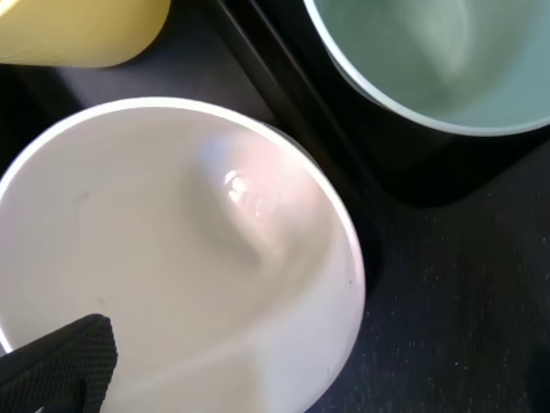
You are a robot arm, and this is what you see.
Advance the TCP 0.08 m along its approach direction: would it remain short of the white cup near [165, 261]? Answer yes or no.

No

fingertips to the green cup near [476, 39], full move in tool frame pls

0.053 m to the right / 0.055 m up / 0.090 m forward

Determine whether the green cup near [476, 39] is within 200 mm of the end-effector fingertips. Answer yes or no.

Yes

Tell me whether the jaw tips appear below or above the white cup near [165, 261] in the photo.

Below

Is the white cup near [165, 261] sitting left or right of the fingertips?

Left

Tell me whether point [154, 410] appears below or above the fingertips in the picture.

Below

